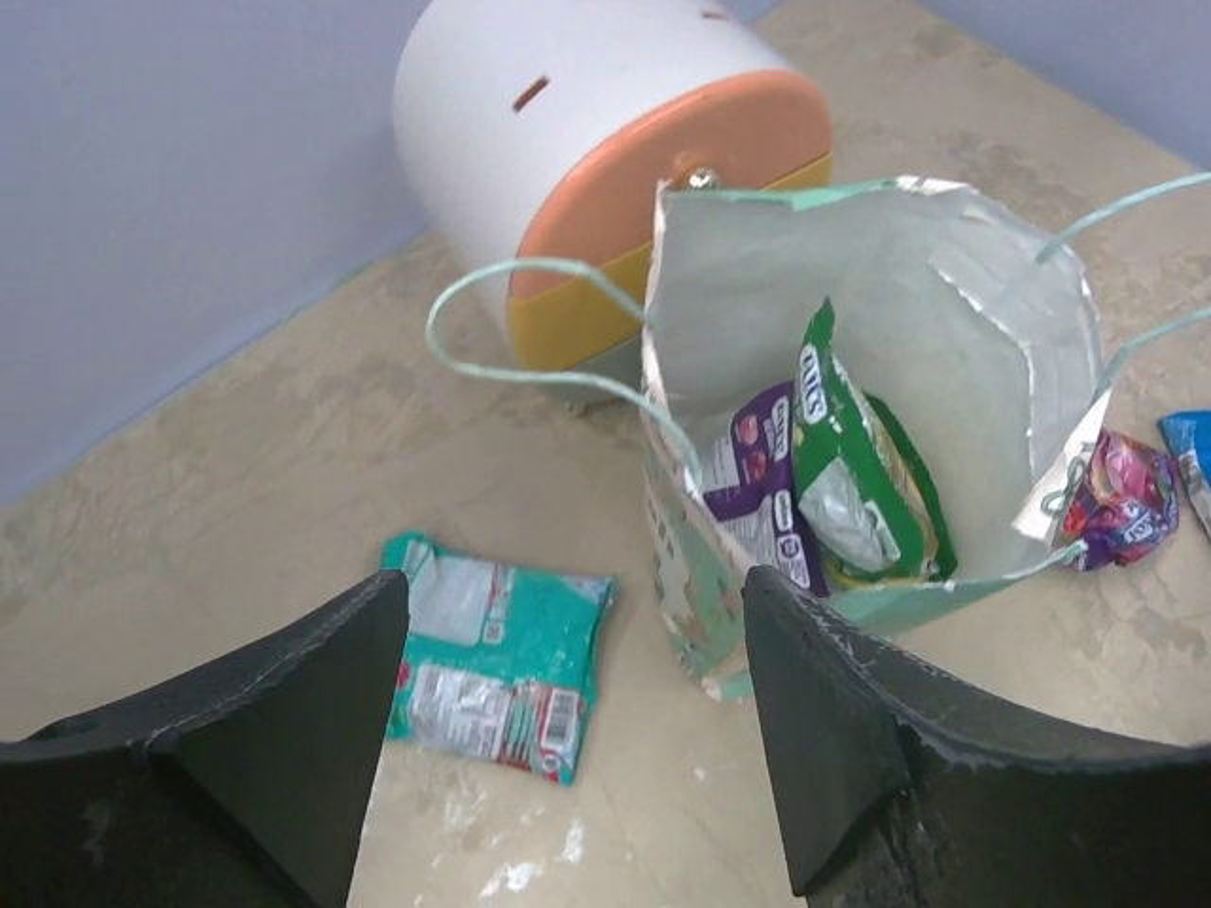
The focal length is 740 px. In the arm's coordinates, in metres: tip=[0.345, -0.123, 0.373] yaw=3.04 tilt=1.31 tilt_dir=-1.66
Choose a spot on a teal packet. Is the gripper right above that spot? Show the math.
Teal packet: pixel (494, 685)
Where the gripper would land: (613, 757)
Error right in the image ≈ -0.071 m
Error up in the image ≈ 0.038 m
Image right, in the arm's axes = (cos(yaw), sin(yaw)) = (cos(3.04), sin(3.04)) = (-0.995, 0.101)
Image up, in the arm's axes = (-sin(yaw), cos(yaw)) = (-0.101, -0.995)
Move = error right * image right + error up * image up = -0.071 * (-0.995, 0.101) + 0.038 * (-0.101, -0.995) = (0.067, -0.045) m
New position = tip + move = (0.345, -0.123) + (0.067, -0.045) = (0.412, -0.168) m
Length of the move = sqrt(0.067^2 + (-0.045)^2) = 0.081 m
Lined up (within 0.02 m)? 0.081 >= 0.02, so no
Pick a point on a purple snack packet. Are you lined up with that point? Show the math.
Purple snack packet: pixel (750, 473)
Where the gripper would land: (613, 757)
Error right in the image ≈ 0.083 m
Error up in the image ≈ 0.147 m
Image right, in the arm's axes = (cos(yaw), sin(yaw)) = (cos(3.04), sin(3.04)) = (-0.995, 0.101)
Image up, in the arm's axes = (-sin(yaw), cos(yaw)) = (-0.101, -0.995)
Move = error right * image right + error up * image up = 0.083 * (-0.995, 0.101) + 0.147 * (-0.101, -0.995) = (-0.097, -0.138) m
New position = tip + move = (0.345, -0.123) + (-0.097, -0.138) = (0.248, -0.261) m
Length of the move = sqrt((-0.097)^2 + (-0.138)^2) = 0.169 m
Lined up (within 0.02 m)? 0.169 >= 0.02, so no
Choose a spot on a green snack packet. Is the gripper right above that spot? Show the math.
Green snack packet: pixel (863, 487)
Where the gripper would land: (613, 757)
Error right in the image ≈ 0.122 m
Error up in the image ≈ 0.100 m
Image right, in the arm's axes = (cos(yaw), sin(yaw)) = (cos(3.04), sin(3.04)) = (-0.995, 0.101)
Image up, in the arm's axes = (-sin(yaw), cos(yaw)) = (-0.101, -0.995)
Move = error right * image right + error up * image up = 0.122 * (-0.995, 0.101) + 0.100 * (-0.101, -0.995) = (-0.131, -0.087) m
New position = tip + move = (0.345, -0.123) + (-0.131, -0.087) = (0.214, -0.210) m
Length of the move = sqrt((-0.131)^2 + (-0.087)^2) = 0.157 m
Lined up (within 0.02 m)? 0.157 >= 0.02, so no
